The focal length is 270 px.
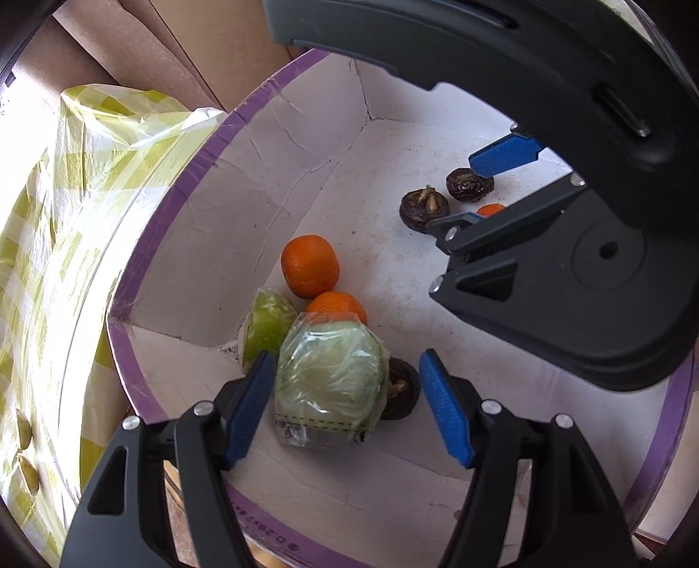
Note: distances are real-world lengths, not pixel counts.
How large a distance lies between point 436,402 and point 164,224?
0.512ft

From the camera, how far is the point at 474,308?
2.56 inches

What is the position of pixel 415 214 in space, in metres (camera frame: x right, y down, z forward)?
(0.046, -0.051, 0.178)

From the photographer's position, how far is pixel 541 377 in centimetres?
13.6

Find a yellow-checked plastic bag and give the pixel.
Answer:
[48,245]

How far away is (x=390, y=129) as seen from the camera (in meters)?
0.245

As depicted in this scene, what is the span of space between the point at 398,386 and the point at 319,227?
141 mm

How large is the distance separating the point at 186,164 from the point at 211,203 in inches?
1.20

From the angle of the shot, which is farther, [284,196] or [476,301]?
[284,196]

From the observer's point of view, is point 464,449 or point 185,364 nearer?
point 464,449

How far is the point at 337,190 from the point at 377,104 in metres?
0.114

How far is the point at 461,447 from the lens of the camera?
63 mm

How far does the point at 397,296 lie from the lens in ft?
0.598

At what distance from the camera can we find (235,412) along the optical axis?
67 millimetres

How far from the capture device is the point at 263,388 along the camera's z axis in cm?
8.9

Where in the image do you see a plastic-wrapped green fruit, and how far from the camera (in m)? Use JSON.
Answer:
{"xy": [332, 380], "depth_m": 0.100}

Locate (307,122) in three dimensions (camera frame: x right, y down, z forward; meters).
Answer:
(-0.034, -0.134, 0.187)

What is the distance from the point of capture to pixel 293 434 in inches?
4.31

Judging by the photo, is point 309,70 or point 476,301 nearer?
point 476,301
